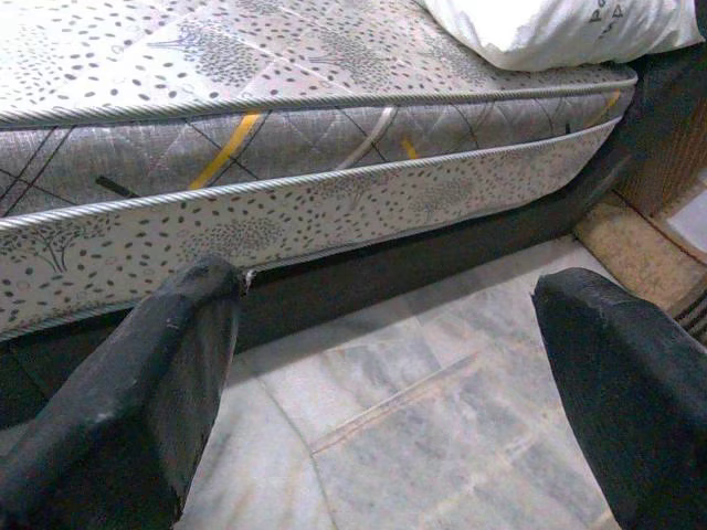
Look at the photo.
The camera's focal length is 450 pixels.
The point at <424, 219> is at a depth of 65.7 cm.
Comparing the point at <282, 241> with the point at <192, 241>, the object at greater depth is the point at <282, 241>.
The range from the camera to the point at <204, 240> is 44.1 cm.
Of the point at <359, 218> and the point at <354, 357>, the camera is closer to the point at <359, 218>.
The camera sees the point at <309, 493> at a depth of 62.6 cm.
